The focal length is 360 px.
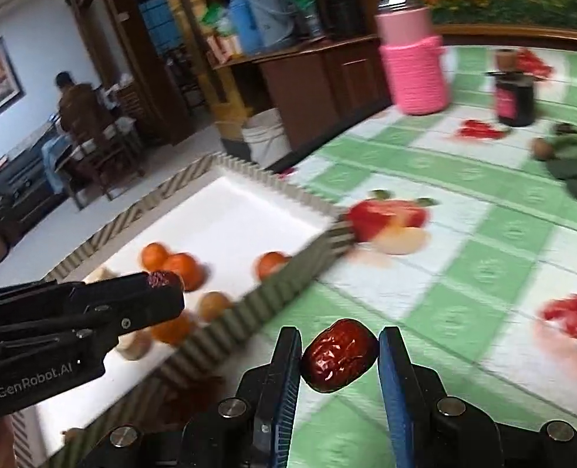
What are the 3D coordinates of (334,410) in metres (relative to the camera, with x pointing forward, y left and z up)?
(0.186, -0.024, -0.100)

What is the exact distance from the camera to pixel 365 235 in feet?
0.98

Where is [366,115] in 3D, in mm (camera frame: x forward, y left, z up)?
(497, -110, 173)

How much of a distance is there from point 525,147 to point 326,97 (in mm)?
1278

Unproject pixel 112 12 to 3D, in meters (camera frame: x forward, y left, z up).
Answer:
(2.858, 1.848, 2.228)

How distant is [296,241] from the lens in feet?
1.02

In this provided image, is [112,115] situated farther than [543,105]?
Yes

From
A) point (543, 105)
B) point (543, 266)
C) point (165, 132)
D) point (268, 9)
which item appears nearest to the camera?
point (543, 266)

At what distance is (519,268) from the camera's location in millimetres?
212

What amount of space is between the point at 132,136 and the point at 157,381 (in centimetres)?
353.0

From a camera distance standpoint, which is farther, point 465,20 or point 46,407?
point 465,20

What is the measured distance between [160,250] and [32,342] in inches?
8.81

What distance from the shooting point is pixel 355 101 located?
4.854ft

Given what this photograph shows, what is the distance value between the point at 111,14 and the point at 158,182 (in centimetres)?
194.5

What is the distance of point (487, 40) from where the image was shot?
960 millimetres

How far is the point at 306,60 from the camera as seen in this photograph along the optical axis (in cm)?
142.1

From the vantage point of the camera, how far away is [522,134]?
343mm

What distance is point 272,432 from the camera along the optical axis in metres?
0.07

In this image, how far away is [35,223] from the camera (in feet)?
12.12

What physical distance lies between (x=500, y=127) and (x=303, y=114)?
1383 mm

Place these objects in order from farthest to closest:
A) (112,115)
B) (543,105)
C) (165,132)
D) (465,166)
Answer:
1. (165,132)
2. (112,115)
3. (543,105)
4. (465,166)

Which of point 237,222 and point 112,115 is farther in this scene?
point 112,115

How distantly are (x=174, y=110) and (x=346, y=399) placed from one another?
156.80 inches
